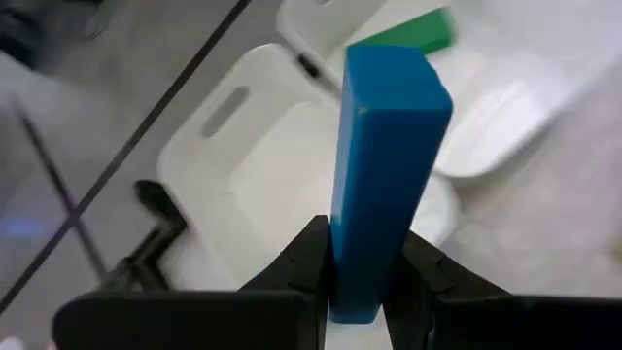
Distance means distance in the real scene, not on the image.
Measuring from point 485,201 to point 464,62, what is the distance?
0.385 feet

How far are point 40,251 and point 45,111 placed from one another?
0.909 metres

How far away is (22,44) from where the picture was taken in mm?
2108

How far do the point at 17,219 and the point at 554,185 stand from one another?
251.6cm

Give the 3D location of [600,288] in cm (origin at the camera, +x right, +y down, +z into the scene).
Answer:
(18.4, 7.0, 20.0)

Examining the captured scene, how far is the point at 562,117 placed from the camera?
230 millimetres

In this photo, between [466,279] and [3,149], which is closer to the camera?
[466,279]

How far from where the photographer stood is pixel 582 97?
22.8cm

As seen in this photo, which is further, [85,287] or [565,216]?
[85,287]

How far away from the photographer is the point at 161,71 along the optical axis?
166.6 cm

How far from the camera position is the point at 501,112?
0.243 meters

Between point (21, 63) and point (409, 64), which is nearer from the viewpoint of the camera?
point (409, 64)

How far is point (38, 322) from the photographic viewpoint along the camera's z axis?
1.569 metres

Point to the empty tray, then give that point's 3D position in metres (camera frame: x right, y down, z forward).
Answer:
[262, 166], at (-0.050, -0.012, 0.314)

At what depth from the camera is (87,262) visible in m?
1.536

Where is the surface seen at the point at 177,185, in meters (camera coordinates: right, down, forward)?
(-0.111, 0.005, 0.256)

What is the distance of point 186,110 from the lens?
60.27 inches

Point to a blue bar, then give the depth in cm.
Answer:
[383,166], 5.4 cm

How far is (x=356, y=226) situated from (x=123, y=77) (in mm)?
2111
